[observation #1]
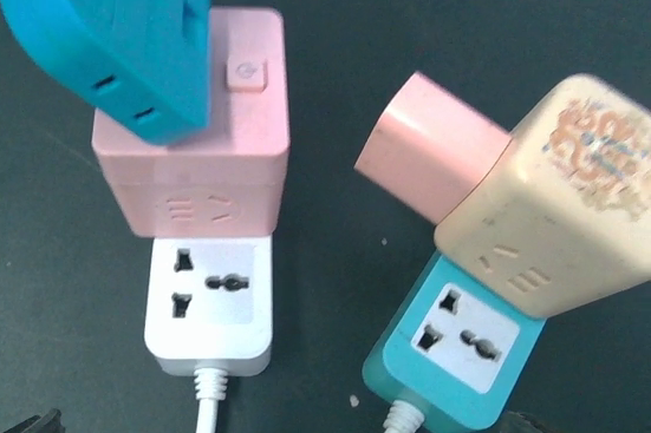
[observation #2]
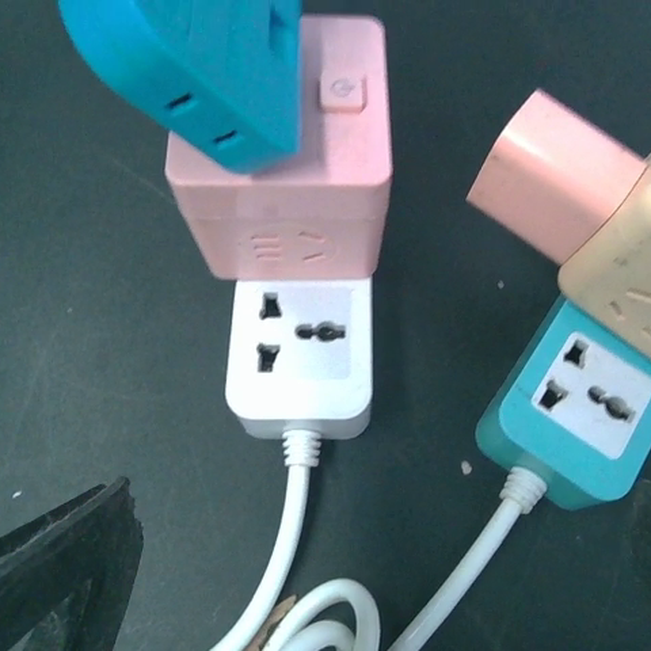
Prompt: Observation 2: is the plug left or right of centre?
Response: right

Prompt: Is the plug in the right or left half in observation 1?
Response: right

